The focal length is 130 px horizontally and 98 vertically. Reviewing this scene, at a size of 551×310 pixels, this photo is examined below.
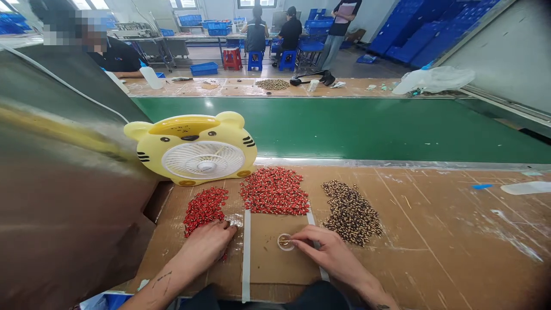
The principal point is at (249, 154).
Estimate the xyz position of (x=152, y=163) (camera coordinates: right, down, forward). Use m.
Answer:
(-0.208, 0.026, 0.290)

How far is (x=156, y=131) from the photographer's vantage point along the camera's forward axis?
0.731 feet

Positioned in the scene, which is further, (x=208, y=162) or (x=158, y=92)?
(x=158, y=92)

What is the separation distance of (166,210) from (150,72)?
3.432ft

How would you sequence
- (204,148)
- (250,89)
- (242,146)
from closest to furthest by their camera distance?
1. (242,146)
2. (204,148)
3. (250,89)

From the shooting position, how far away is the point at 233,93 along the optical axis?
886 mm

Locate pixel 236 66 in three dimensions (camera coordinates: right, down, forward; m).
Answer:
(-0.270, -2.468, 2.874)

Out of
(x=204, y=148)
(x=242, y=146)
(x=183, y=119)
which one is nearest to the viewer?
(x=183, y=119)

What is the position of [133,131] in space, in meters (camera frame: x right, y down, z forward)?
(-0.196, -0.050, 0.226)

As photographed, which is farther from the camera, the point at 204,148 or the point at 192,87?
the point at 192,87

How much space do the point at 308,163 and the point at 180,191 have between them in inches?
17.54

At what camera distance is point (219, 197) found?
39.7 centimetres

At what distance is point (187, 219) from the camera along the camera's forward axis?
1.177 feet

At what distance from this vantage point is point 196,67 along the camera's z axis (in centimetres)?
273.2

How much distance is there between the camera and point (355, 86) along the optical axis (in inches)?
36.17

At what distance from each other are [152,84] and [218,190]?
1062 millimetres

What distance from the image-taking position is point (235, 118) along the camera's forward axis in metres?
0.25

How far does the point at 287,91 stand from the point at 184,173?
2.970ft

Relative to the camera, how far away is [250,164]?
14.58 inches

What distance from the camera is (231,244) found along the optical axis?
32.8 centimetres

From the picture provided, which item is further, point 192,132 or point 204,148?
point 204,148

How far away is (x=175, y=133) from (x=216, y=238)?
0.27 m

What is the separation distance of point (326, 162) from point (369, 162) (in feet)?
0.51
